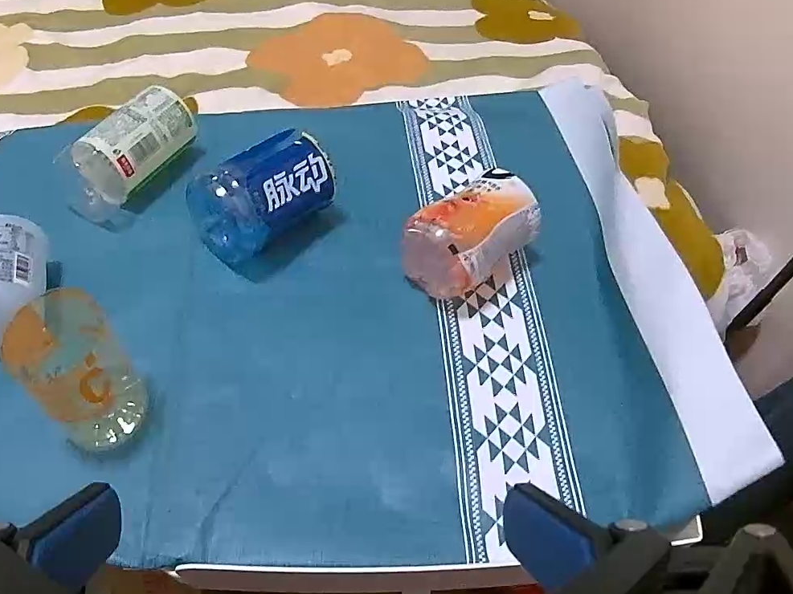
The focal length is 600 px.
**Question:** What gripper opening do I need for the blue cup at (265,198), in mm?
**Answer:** 63

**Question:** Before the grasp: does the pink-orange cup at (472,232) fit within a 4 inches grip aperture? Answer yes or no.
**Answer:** yes

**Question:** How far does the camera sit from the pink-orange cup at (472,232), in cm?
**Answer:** 34.7

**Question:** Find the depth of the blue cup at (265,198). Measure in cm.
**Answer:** 37.0

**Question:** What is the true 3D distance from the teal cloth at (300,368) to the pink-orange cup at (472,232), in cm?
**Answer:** 13.3

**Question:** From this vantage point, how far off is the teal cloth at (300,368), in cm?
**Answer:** 36.3

